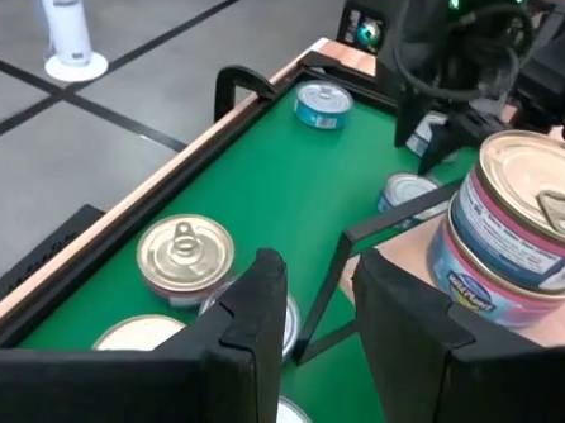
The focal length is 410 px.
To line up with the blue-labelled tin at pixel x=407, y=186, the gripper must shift right.
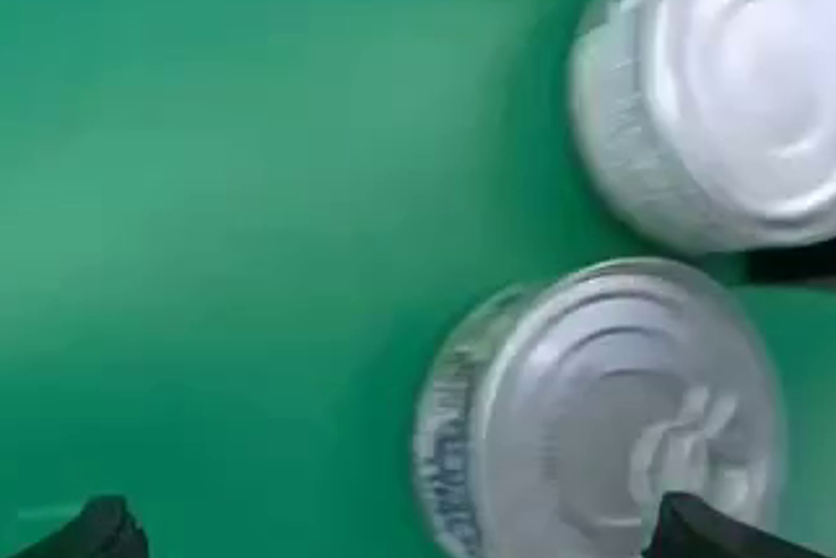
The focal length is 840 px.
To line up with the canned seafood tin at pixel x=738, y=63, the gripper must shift right.
